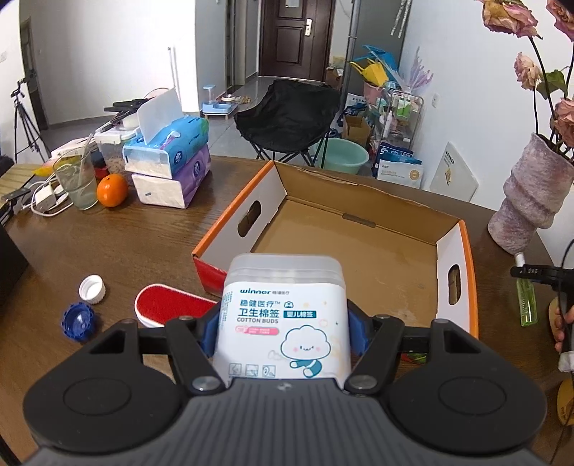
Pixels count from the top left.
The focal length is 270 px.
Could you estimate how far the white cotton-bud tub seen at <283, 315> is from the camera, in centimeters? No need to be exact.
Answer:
About 11 centimeters from the camera.
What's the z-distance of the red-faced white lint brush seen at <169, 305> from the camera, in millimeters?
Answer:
281 millimeters.
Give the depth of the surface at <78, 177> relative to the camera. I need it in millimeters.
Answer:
I'd say 386 millimeters.
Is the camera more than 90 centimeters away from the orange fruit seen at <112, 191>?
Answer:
No
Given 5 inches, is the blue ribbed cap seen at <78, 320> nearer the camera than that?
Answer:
No
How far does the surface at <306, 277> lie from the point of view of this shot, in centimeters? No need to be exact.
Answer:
Its depth is about 12 centimeters.
